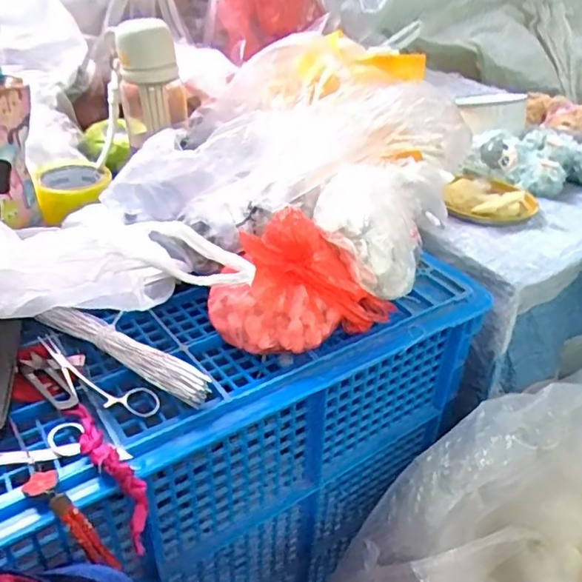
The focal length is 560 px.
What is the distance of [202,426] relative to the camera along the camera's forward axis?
17.88 inches

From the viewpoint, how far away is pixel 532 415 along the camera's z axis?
57.1 cm

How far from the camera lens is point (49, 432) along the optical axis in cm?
44.2

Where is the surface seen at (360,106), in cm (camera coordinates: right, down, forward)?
(6.7, -17.9, 54.8)

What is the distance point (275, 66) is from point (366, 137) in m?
0.167

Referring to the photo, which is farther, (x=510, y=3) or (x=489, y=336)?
(x=510, y=3)

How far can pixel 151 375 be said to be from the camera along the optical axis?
47.8cm

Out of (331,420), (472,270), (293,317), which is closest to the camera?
(293,317)

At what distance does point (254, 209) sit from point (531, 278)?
1.087ft

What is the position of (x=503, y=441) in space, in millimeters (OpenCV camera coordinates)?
(207, 147, 547)

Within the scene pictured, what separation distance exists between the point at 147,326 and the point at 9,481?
19.7 centimetres

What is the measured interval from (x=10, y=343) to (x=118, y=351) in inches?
7.80

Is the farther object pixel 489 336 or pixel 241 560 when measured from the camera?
pixel 489 336

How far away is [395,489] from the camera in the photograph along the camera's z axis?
0.570 metres

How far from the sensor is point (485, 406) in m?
0.571

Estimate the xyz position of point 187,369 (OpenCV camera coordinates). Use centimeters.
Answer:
(-8.7, 6.6, 47.4)

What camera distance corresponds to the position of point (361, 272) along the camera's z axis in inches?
21.71

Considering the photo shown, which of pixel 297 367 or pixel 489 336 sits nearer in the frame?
pixel 297 367

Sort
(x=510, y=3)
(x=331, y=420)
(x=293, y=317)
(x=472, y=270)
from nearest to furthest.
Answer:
(x=293, y=317), (x=331, y=420), (x=472, y=270), (x=510, y=3)

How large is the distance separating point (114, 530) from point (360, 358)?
259 mm

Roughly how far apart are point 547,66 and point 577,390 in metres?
1.140

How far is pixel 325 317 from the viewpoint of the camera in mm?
519

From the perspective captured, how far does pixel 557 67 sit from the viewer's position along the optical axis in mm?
1452
